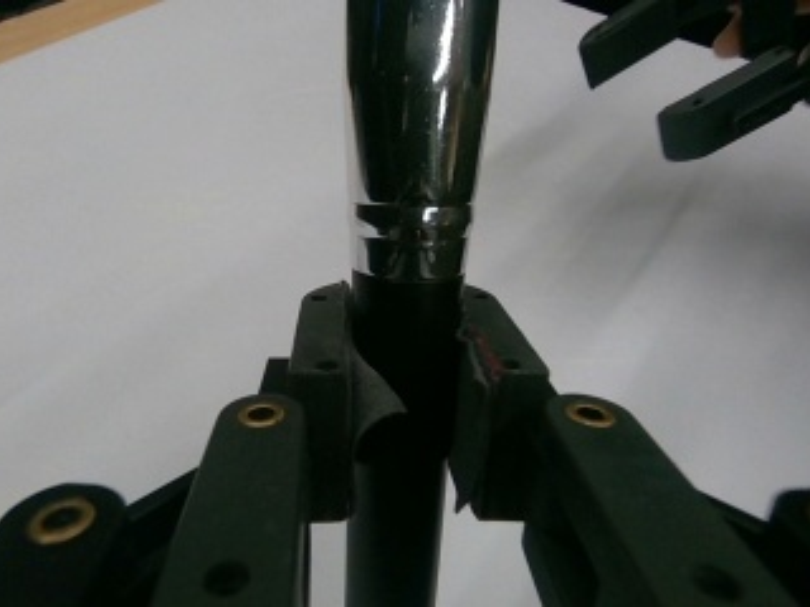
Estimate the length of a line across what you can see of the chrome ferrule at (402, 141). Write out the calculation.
True size ≈ 1.8 cm
Edge pixels: (350, 141), (479, 141)
Size in the image = 479 - 350 = 129 px
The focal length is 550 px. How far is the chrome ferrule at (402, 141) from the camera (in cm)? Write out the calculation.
Depth = focal length · true size / size in the image = 550 · 1.8 / 129 = 7.7 cm
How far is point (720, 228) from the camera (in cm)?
29.1
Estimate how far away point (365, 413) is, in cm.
8.1
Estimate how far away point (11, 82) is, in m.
0.340
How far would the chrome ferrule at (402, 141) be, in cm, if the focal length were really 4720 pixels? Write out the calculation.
Depth = focal length · true size / size in the image = 4720 · 1.8 / 129 = 65.9 cm
